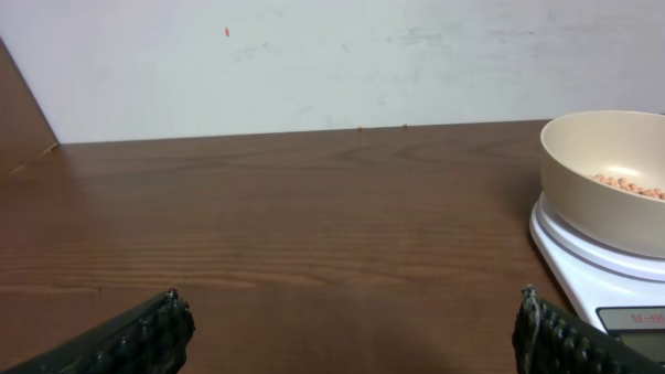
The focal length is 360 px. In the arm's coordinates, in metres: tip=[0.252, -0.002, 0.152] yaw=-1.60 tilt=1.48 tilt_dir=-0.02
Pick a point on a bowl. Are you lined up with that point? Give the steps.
Bowl: pixel (643, 147)
Spot straight below the gripper: below the image
Error right in the image: about 0.275 m
Error up in the image: about 0.251 m
Image right, in the arm's axes = (cos(yaw), sin(yaw)) = (cos(-1.60), sin(-1.60)) = (-0.029, -1.000)
Image up, in the arm's axes = (-sin(yaw), cos(yaw)) = (1.000, -0.029)
Move = error right * image right + error up * image up = 0.275 * (-0.029, -1.000) + 0.251 * (1.000, -0.029) = (0.243, -0.282) m
Goal = tip + move = (0.252, -0.002) + (0.243, -0.282) = (0.495, -0.284) m
Length of the move = sqrt(0.243^2 + (-0.282)^2) = 0.372 m
Lined up (within 0.02 m)? 0.372 >= 0.02, so no
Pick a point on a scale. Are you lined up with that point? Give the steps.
Scale: pixel (635, 294)
Spot straight below the gripper: below the image
Error right in the image: about 0.201 m
Error up in the image: about 0.121 m
Image right, in the arm's axes = (cos(yaw), sin(yaw)) = (cos(-1.60), sin(-1.60)) = (-0.029, -1.000)
Image up, in the arm's axes = (-sin(yaw), cos(yaw)) = (1.000, -0.029)
Move = error right * image right + error up * image up = 0.201 * (-0.029, -1.000) + 0.121 * (1.000, -0.029) = (0.115, -0.205) m
Goal = tip + move = (0.252, -0.002) + (0.115, -0.205) = (0.367, -0.207) m
Length of the move = sqrt(0.115^2 + (-0.205)^2) = 0.235 m
Lined up (within 0.02 m)? 0.235 >= 0.02, so no
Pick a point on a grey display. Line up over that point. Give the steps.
Grey display: pixel (663, 345)
Spot straight below the gripper: below the image
Error right in the image: about 0.194 m
Error up in the image: about 0.082 m
Image right, in the arm's axes = (cos(yaw), sin(yaw)) = (cos(-1.60), sin(-1.60)) = (-0.029, -1.000)
Image up, in the arm's axes = (-sin(yaw), cos(yaw)) = (1.000, -0.029)
Move = error right * image right + error up * image up = 0.194 * (-0.029, -1.000) + 0.082 * (1.000, -0.029) = (0.076, -0.196) m
Goal = tip + move = (0.252, -0.002) + (0.076, -0.196) = (0.328, -0.198) m
Length of the move = sqrt(0.076^2 + (-0.196)^2) = 0.210 m
Already lined up (within 0.02 m)? 0.210 >= 0.02, so no
